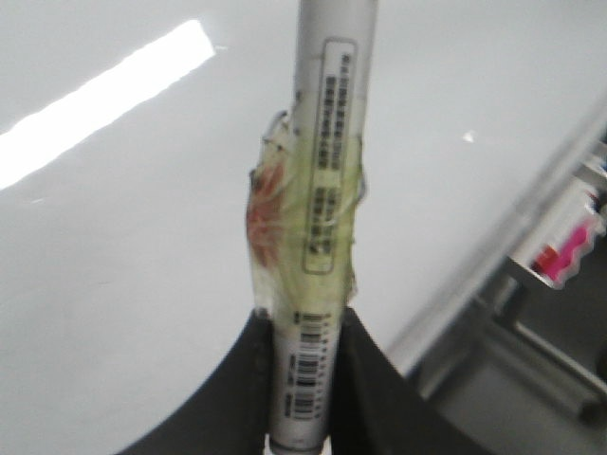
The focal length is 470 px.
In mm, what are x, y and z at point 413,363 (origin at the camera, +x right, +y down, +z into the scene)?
(67, 95, 289)

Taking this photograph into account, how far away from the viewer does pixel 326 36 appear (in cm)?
7.3

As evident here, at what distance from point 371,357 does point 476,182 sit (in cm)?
29.4

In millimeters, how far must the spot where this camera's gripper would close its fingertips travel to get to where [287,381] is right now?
30

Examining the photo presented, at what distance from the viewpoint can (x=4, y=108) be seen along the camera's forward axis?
232 mm

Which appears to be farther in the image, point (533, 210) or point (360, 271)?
point (533, 210)

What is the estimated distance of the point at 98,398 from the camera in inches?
8.67

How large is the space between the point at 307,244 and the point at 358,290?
22.1cm

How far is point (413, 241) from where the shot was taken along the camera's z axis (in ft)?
1.041

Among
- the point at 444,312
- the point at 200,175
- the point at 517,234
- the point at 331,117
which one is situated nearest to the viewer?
the point at 331,117

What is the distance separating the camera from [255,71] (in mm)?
296

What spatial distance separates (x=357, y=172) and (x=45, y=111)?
217 millimetres

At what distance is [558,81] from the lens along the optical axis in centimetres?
41.7

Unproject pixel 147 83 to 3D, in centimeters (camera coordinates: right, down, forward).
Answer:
(-8.8, -7.0, 26.5)

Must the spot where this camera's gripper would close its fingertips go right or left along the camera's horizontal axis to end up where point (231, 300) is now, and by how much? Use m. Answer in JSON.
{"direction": "left", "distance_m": 0.039}

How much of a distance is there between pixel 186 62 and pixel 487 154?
0.764ft

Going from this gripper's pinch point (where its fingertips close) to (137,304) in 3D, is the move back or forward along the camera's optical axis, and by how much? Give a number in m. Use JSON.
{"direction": "forward", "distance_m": 0.120}

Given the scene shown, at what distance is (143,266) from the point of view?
0.793ft

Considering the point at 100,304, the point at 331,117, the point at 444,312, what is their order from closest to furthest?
the point at 331,117
the point at 100,304
the point at 444,312

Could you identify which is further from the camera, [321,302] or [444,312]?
[444,312]

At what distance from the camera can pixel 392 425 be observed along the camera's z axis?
0.222 ft

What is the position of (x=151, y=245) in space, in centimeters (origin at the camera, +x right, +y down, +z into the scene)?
(-8.0, 1.9, 24.6)

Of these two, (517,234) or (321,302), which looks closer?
(321,302)

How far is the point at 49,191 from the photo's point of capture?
232 millimetres

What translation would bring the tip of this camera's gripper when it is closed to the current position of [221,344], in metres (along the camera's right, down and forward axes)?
(-0.043, 0.039, 0.132)

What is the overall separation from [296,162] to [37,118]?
211 mm

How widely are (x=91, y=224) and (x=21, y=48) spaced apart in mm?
97
